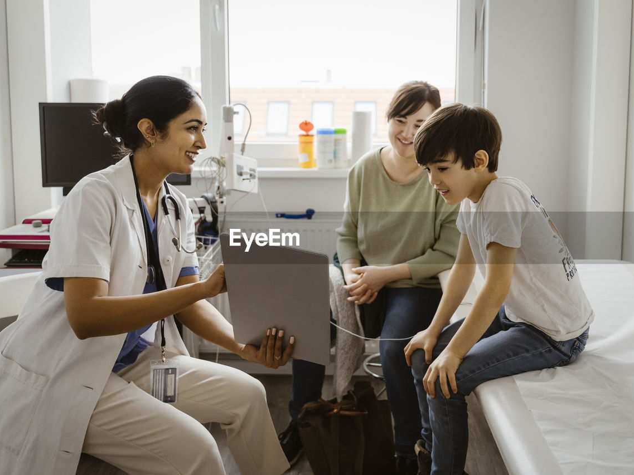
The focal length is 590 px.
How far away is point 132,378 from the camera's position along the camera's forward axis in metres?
1.35

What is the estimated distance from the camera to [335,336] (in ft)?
6.69

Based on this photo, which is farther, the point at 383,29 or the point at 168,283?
the point at 383,29

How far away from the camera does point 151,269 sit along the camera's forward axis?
4.39 feet

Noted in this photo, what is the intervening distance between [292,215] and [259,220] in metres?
0.15

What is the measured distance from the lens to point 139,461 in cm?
118

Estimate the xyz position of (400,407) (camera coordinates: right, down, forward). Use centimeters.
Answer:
(25, 51, 178)

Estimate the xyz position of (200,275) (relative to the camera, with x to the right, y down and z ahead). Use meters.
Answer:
(-0.37, 0.12, 1.88)

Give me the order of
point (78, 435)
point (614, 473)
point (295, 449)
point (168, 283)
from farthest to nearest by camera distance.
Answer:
point (295, 449) > point (168, 283) > point (78, 435) > point (614, 473)

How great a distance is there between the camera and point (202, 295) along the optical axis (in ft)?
3.98

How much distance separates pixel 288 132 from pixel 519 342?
173cm

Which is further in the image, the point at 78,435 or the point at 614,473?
the point at 78,435

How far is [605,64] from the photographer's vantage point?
6.83ft

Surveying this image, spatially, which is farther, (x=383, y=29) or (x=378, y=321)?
(x=383, y=29)

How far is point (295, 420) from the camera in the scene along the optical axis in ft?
6.40

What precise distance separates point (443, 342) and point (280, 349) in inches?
17.6

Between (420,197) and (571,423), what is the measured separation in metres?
1.01

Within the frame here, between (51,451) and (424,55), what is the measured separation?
2234 mm

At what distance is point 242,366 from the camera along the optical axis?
8.30 ft

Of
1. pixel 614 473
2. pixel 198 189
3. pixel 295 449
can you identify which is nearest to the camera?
pixel 614 473

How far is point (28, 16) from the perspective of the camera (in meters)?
2.42

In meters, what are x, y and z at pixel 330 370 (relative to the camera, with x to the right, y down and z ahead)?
(0.06, 0.56, 2.48)

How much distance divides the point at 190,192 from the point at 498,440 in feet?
5.99
